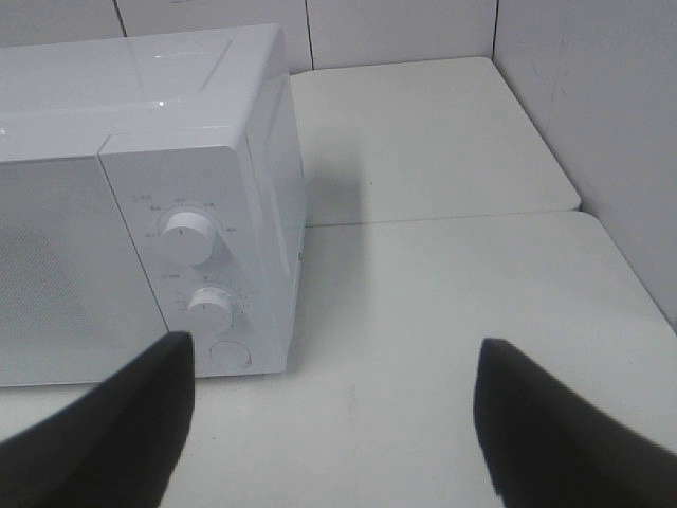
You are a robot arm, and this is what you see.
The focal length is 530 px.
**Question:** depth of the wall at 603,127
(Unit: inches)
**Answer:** 24.4 in

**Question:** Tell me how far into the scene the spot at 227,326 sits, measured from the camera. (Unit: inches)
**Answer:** 16.6 in

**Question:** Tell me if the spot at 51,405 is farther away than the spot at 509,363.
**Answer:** yes

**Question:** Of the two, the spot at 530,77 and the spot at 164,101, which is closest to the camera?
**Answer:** the spot at 164,101

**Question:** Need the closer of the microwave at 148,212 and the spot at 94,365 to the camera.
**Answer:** the microwave at 148,212

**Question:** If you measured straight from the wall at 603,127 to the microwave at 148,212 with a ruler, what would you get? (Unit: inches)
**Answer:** 20.3 in

